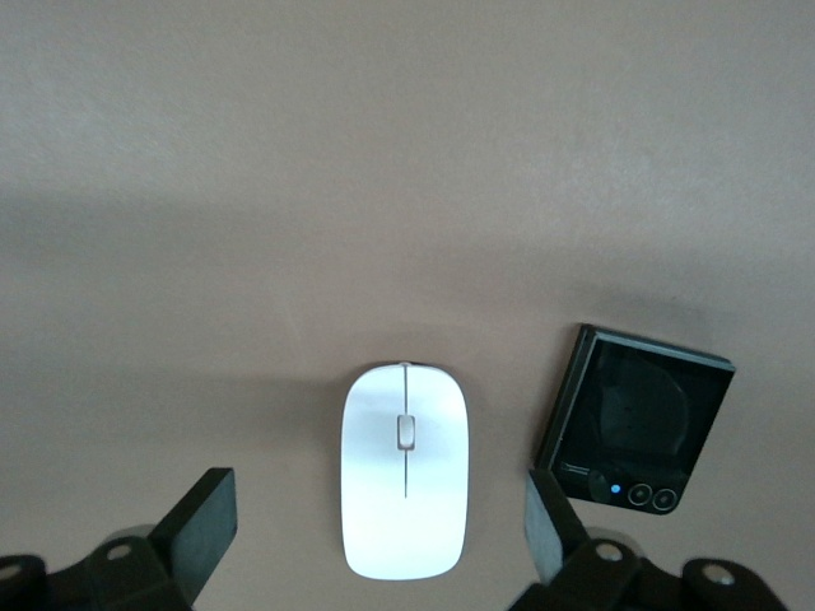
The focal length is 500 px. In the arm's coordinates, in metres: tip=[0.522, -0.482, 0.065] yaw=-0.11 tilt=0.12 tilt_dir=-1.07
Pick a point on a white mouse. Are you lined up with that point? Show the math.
White mouse: at (404, 469)
Where the gripper would land: (379, 432)
Gap right in the picture ≈ 0.011 m
Gap up in the picture ≈ -0.017 m
Picture right, in the arm's axes = (cos(yaw), sin(yaw)) = (cos(-0.11), sin(-0.11)) = (0.994, -0.110)
Picture up, in the arm's axes = (-sin(yaw), cos(yaw)) = (0.110, 0.994)
Move = gap right · picture right + gap up · picture up = 0.011 · (0.994, -0.110) + (-0.017) · (0.110, 0.994) = (0.009, -0.018) m
New position = tip + move = (0.522, -0.482) + (0.009, -0.018) = (0.531, -0.500) m
Distance to move = √(0.009² + (-0.018)²) = 0.02012 m
Lined up (within 0.02 m)? 0.02012 ≥ 0.02, so no
